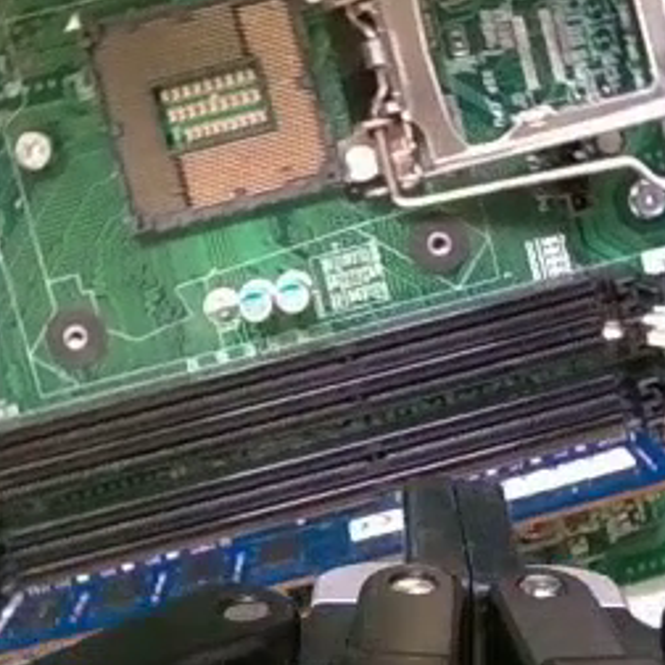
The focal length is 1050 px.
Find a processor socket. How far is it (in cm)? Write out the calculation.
Pixel: (215, 101)
Edges: (187, 10), (239, 211)
Size in the image = sqrt((239 - 187)^2 + (211 - 10)^2) = 208 px
True size ≈ 4.0 cm
Distance from the camera = focal length * true size / size in the image = 1050 * 4.0 / 208 = 20.2 cm
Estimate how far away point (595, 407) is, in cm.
20.9
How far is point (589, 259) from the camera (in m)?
0.212
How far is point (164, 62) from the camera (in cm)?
20.2
